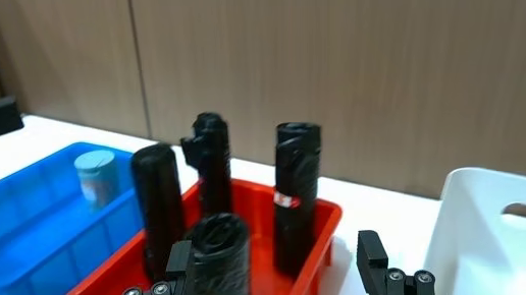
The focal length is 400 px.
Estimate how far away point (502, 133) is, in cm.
49.5
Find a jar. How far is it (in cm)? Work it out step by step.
Location: (96, 175)
Edges: (81, 184), (119, 174)
Apparent size = √((119 - 81)² + (184 - 174)²) = 39 px
Physical size ≈ 4.7 cm
Distance = focal length · physical size / apparent size = 400 · 4.7 / 39 = 48.2 cm
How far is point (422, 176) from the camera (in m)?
0.56
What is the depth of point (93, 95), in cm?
76.4
